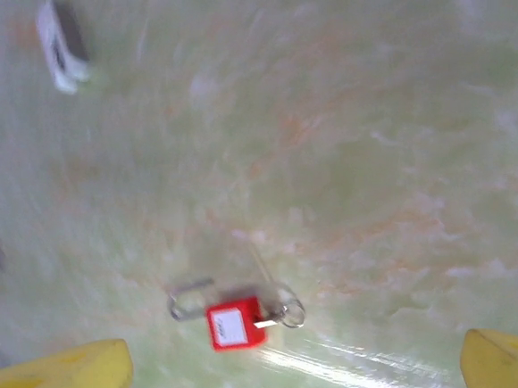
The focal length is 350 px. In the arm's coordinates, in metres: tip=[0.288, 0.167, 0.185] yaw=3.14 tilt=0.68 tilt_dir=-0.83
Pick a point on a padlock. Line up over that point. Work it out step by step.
Padlock: at (234, 326)
Spot straight below the gripper: (412, 274)
Error right in the picture ≈ -0.139 m
Error up in the picture ≈ -0.044 m
Picture right, in the arm's axes = (cos(yaw), sin(yaw)) = (cos(3.14), sin(3.14)) = (-1.000, 0.002)
Picture up, in the arm's axes = (-sin(yaw), cos(yaw)) = (-0.002, -1.000)
Move = error right · picture right + error up · picture up = -0.139 · (-1.000, 0.002) + (-0.044) · (-0.002, -1.000) = (0.139, 0.044) m
New position = tip + move = (0.288, 0.167) + (0.139, 0.044) = (0.427, 0.211) m
Distance to move = √(0.139² + 0.044²) = 0.146 m
Already lined up (within 0.02 m)? 0.146 ≥ 0.02, so no
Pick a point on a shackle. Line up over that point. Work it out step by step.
Shackle: at (188, 299)
Spot straight below the gripper: (412, 274)
Error right in the picture ≈ -0.209 m
Error up in the picture ≈ -0.030 m
Picture right, in the arm's axes = (cos(yaw), sin(yaw)) = (cos(3.14), sin(3.14)) = (-1.000, 0.002)
Picture up, in the arm's axes = (-sin(yaw), cos(yaw)) = (-0.002, -1.000)
Move = error right · picture right + error up · picture up = -0.209 · (-1.000, 0.002) + (-0.030) · (-0.002, -1.000) = (0.209, 0.030) m
New position = tip + move = (0.288, 0.167) + (0.209, 0.030) = (0.497, 0.197) m
Distance to move = √(0.209² + 0.030²) = 0.211 m
Already lined up (within 0.02 m)? 0.211 ≥ 0.02, so no
